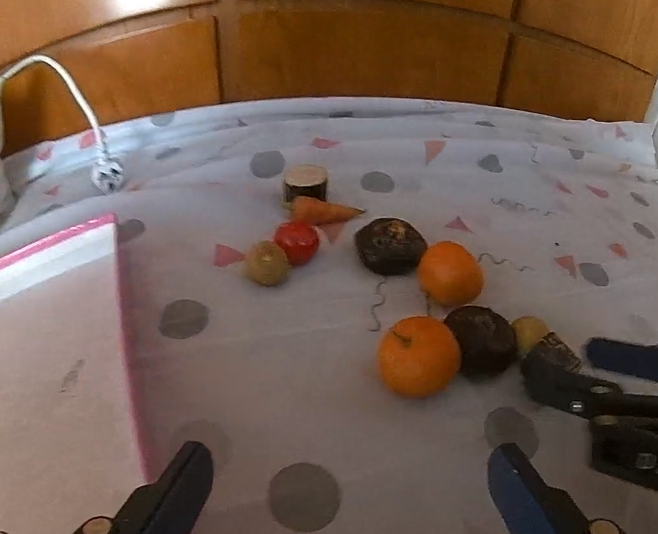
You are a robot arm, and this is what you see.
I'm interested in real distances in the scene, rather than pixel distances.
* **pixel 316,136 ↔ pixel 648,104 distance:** 69.6 cm
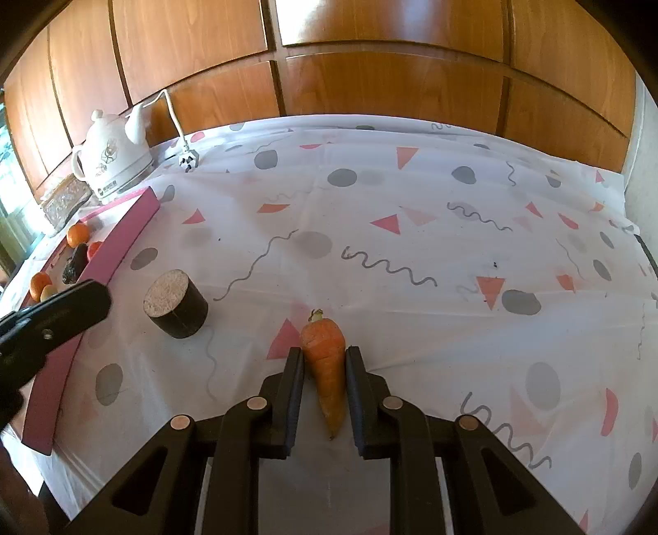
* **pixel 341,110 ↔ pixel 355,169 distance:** 19.5 cm
